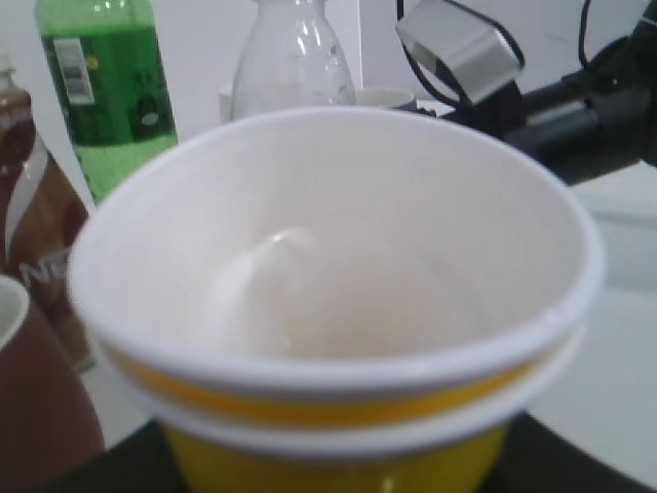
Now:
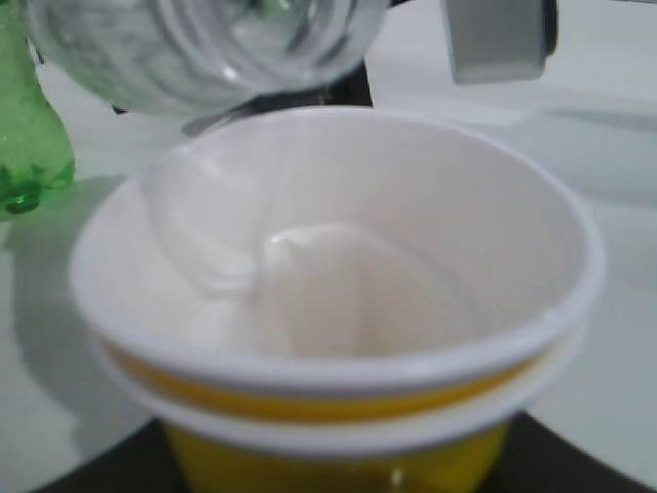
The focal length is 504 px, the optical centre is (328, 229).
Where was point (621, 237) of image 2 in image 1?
[645, 318]
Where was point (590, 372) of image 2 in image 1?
[607, 418]
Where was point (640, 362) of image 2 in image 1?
[650, 413]
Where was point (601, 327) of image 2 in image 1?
[619, 385]
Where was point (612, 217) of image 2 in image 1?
[638, 302]
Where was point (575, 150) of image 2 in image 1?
[610, 247]
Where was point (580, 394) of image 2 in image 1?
[596, 434]
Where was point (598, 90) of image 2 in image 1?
[636, 198]
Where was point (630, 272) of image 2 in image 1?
[650, 345]
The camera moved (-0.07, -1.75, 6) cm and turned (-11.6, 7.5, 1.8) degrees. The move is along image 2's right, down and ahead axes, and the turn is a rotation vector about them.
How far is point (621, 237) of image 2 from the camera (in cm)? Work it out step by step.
Match in image 1: (645, 318)
Lens distortion: small
With the camera's turn undone = (645, 318) rotated by (11.6, -7.5, -1.8) degrees = (557, 204)
Disparity in x = 557 − 621 = -64 px
Pixels from centre = 557 − 328 = 229 px
Depth = (focal length × move right − pixels from centre × move ahead) / disparity = (504 × (-0.07) − 229 × 6) / (-64) = (-35.28 − 1374) / (-64) = -1409.28 / (-64) = 22.0 cm
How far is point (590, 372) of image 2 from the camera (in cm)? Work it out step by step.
Match in image 1: (607, 418)
Lens distortion: small
With the camera's turn undone = (607, 418) rotated by (11.6, -7.5, -1.8) degrees = (519, 294)
Disparity in y = 294 − 372 = -78 px
Pixels from centre = 294 − 229 = 65 px
Depth = (focal length × move down − pixels from centre × move ahead) / disparity = (504 × (-1.75) − 65 × 6) / (-78) = (-882 − 390) / (-78) = -1272 / (-78) = 16.3 cm
